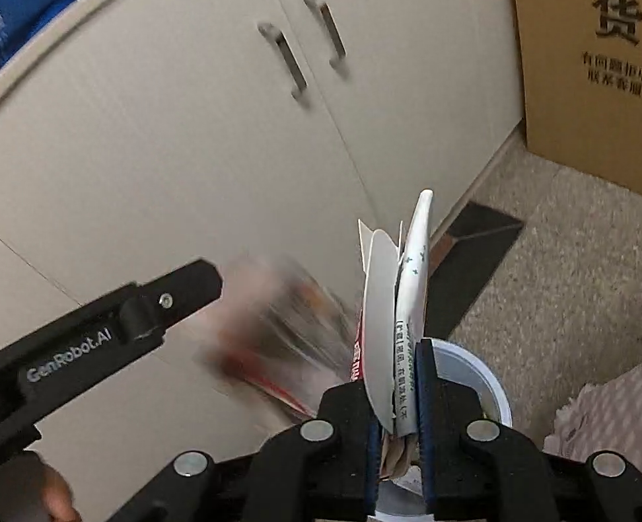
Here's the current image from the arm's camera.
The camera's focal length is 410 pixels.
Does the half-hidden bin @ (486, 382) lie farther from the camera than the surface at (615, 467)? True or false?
True.
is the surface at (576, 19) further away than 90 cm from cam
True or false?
False.
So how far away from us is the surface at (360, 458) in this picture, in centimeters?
7.5 cm.
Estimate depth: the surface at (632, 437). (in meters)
Estimated at 0.222 m.
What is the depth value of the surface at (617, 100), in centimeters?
Around 61.1 cm.
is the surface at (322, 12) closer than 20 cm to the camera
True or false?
False.
